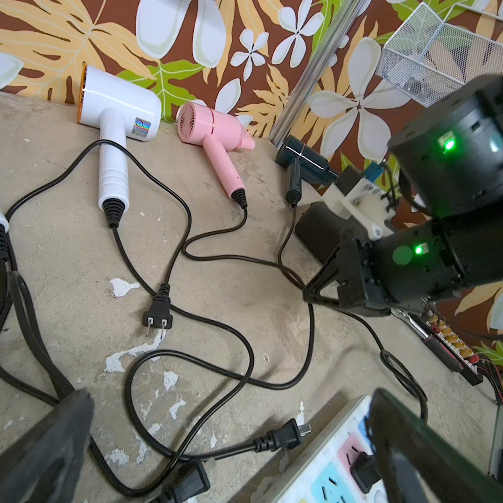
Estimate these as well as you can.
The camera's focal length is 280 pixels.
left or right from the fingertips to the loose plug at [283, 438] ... Right
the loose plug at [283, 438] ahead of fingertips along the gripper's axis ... 0.088 m
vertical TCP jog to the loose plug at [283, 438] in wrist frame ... Down by 0.165 m
